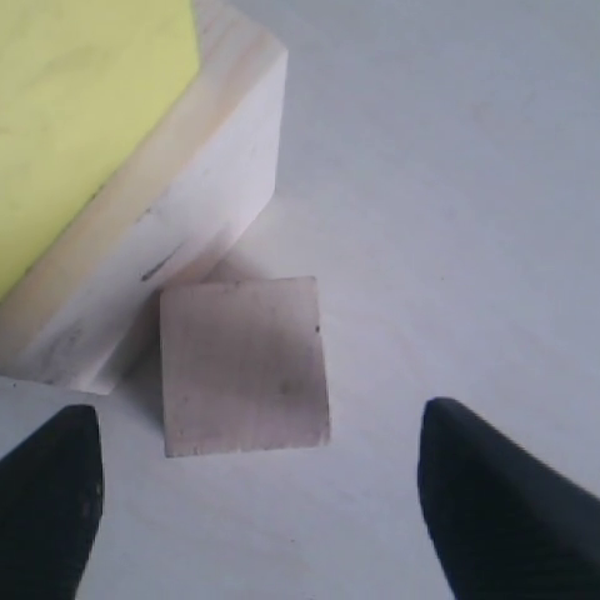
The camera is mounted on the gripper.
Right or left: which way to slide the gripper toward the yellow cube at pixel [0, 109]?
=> left
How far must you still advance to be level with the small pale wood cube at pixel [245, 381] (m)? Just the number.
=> 0.025
